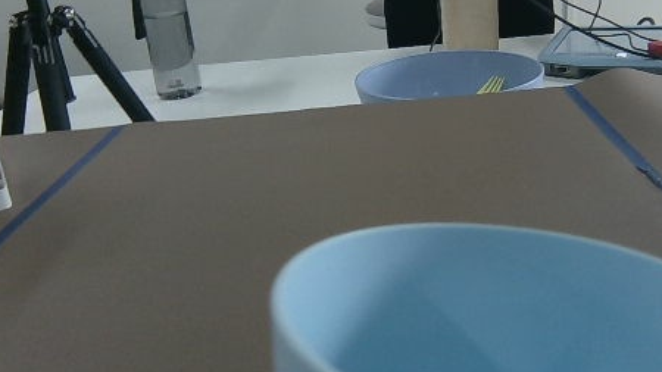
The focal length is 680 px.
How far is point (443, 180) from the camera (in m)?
0.45
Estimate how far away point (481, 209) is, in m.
0.40
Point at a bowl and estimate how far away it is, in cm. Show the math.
Location: (436, 74)
Edges: (355, 81), (541, 65)
Size in the image = sqrt((541 - 355)**2 + (81 - 65)**2) = 187 px
Actual size ~ 19.7 cm
Distance from the camera = focal length * actual size / size in the image = 680 * 19.7 / 187 = 71.6 cm
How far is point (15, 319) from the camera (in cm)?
33.2
